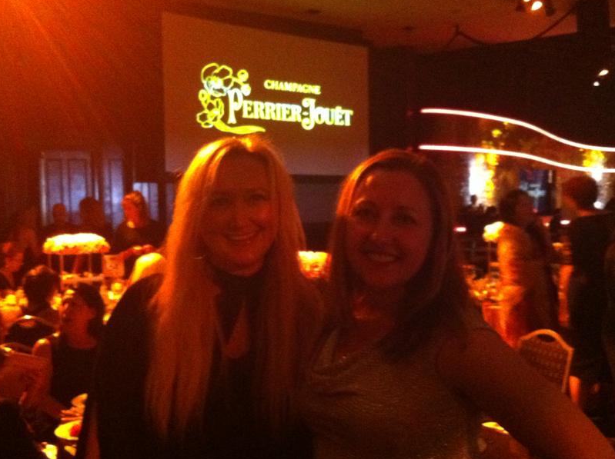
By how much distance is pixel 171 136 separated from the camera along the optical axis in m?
8.95

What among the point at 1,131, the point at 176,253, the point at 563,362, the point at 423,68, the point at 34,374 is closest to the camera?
the point at 176,253

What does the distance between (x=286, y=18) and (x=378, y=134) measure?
2.58m

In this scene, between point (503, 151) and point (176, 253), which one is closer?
point (176, 253)

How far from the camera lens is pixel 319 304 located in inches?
65.1

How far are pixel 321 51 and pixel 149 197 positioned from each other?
3.15 metres

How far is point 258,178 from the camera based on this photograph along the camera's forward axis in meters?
1.63

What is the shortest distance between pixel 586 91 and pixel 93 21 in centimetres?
793

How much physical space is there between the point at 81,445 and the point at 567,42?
11.5 m

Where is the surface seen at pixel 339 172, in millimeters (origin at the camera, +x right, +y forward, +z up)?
(465, 10901, 819)

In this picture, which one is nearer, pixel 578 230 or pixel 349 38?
pixel 578 230

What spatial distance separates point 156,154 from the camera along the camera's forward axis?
29.3ft

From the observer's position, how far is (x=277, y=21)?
10049 millimetres

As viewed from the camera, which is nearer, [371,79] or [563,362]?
[563,362]

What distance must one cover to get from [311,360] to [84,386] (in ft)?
8.44

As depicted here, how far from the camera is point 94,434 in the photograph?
1.63m

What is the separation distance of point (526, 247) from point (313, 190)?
6.02 metres

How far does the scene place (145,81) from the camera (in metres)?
8.77

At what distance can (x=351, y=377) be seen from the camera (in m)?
1.30

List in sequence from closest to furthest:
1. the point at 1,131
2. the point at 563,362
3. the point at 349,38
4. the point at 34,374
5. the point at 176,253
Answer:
the point at 176,253 < the point at 34,374 < the point at 563,362 < the point at 1,131 < the point at 349,38

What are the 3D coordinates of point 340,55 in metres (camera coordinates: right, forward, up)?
(0.47, 10.69, 2.45)

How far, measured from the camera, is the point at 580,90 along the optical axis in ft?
41.9

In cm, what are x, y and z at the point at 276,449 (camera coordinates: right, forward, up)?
(-6, 150, -44)
